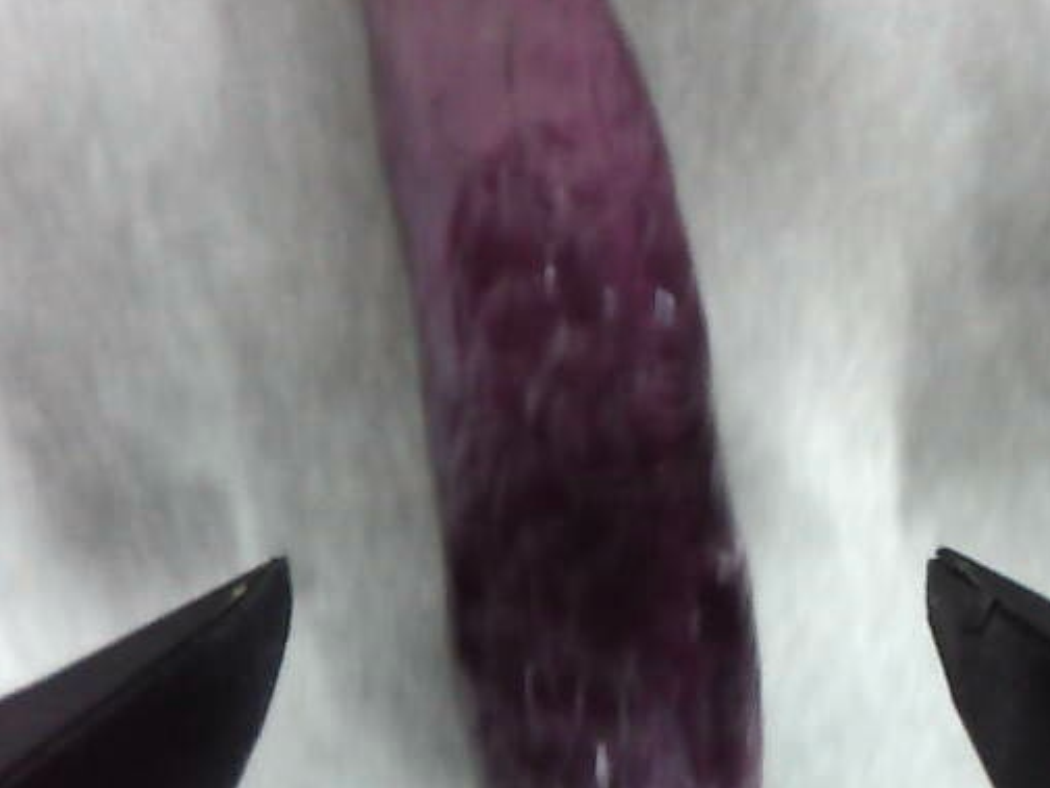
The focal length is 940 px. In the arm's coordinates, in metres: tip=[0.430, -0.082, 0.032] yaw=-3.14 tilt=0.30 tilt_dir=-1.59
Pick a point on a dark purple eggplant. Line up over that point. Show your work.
Dark purple eggplant: at (579, 520)
Spot straight below the gripper: (612, 585)
Offset right in the image ≈ -0.004 m
Offset up in the image ≈ 0.013 m
Image right, in the arm's axes = (cos(yaw), sin(yaw)) = (cos(-3.14), sin(-3.14)) = (-1.000, -0.002)
Image up, in the arm's axes = (-sin(yaw), cos(yaw)) = (0.002, -1.000)
Move = offset right × image right + offset up × image up = -0.004 × (-1.000, -0.002) + 0.013 × (0.002, -1.000) = (0.004, -0.013) m
Goal = tip + move = (0.430, -0.082) + (0.004, -0.013) = (0.434, -0.095) m
Distance to move = √(0.004² + (-0.013)²) = 0.014 m
Already lined up (within 0.02 m)? 0.014 < 0.02, so yes
